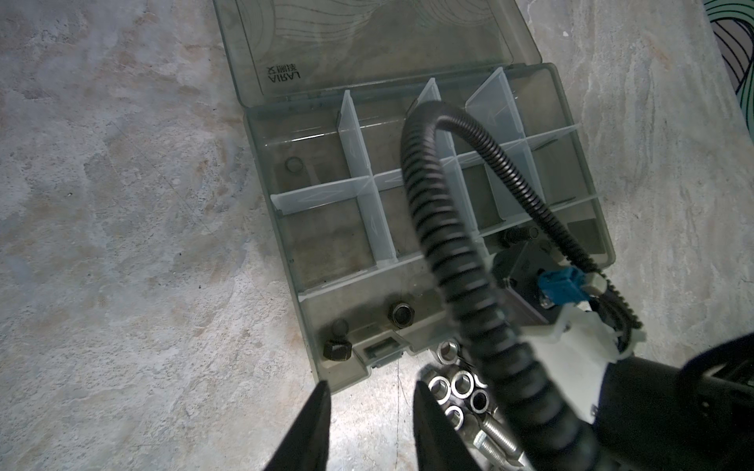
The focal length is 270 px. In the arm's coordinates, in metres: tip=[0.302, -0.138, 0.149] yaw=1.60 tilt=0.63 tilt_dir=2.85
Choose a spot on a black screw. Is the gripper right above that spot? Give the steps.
Black screw: at (338, 350)
Spot straight below the gripper: (332, 327)
Offset right in the picture ≈ 0.003 m
Offset up in the picture ≈ -0.014 m
Picture right, in the arm's axes = (cos(yaw), sin(yaw)) = (cos(1.60), sin(1.60)) = (-0.029, 1.000)
Picture up, in the arm's axes = (-sin(yaw), cos(yaw)) = (-1.000, -0.029)
Move = offset right × picture right + offset up × picture up = 0.003 × (-0.029, 1.000) + (-0.014) × (-1.000, -0.029) = (0.014, 0.003) m
Target = tip + move = (0.302, -0.138) + (0.014, 0.003) = (0.316, -0.135) m
Length of the move = √(0.014² + 0.003²) = 0.014 m
Lined up (within 0.02 m)? 0.014 < 0.02, so yes
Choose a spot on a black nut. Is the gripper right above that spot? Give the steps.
Black nut: at (403, 316)
Spot straight below the gripper: (332, 327)
Offset right in the picture ≈ 0.062 m
Offset up in the picture ≈ 0.006 m
Picture right, in the arm's axes = (cos(yaw), sin(yaw)) = (cos(1.60), sin(1.60)) = (-0.029, 1.000)
Picture up, in the arm's axes = (-sin(yaw), cos(yaw)) = (-1.000, -0.029)
Move = offset right × picture right + offset up × picture up = 0.062 × (-0.029, 1.000) + 0.006 × (-1.000, -0.029) = (-0.008, 0.062) m
Target = tip + move = (0.302, -0.138) + (-0.008, 0.062) = (0.294, -0.076) m
Length of the move = √((-0.008)² + 0.062²) = 0.063 m
Lined up (within 0.02 m)? 0.063 ≥ 0.02, so no
